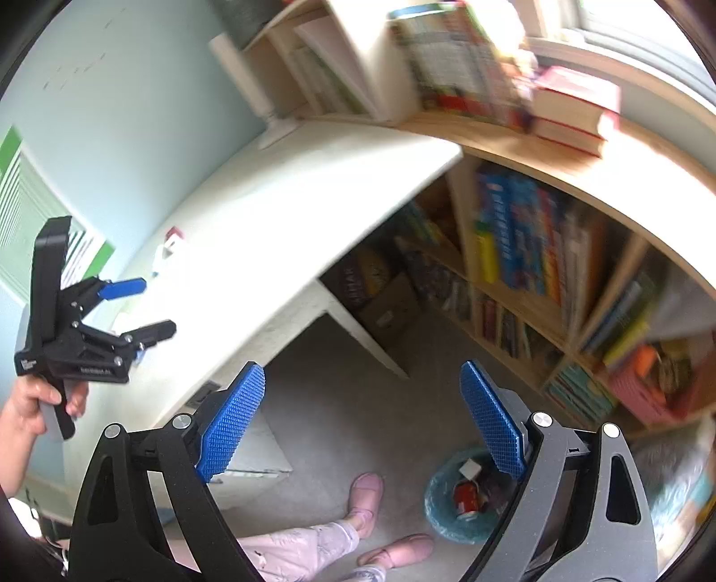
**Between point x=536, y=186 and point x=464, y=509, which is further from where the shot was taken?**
point x=464, y=509

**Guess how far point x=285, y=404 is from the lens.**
1018 mm

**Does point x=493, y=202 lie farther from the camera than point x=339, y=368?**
no

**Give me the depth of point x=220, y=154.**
681 mm

